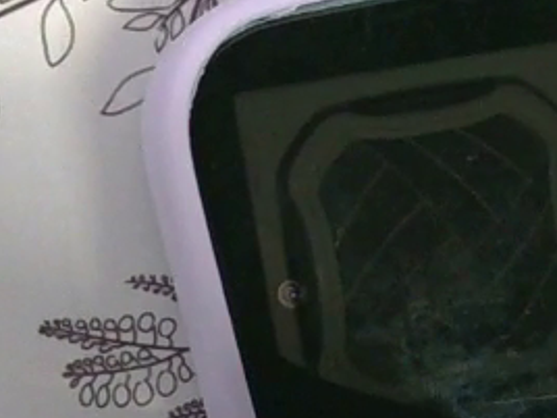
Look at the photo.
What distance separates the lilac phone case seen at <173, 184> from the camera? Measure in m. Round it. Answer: About 0.09 metres.
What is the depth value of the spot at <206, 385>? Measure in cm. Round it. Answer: About 9 centimetres.
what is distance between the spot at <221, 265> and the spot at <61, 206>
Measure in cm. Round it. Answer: 2 centimetres or so.
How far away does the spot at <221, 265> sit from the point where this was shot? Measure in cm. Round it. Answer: About 9 centimetres from the camera.
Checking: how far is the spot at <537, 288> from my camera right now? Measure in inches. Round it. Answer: I'd say 4 inches.
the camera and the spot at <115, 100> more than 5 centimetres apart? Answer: yes
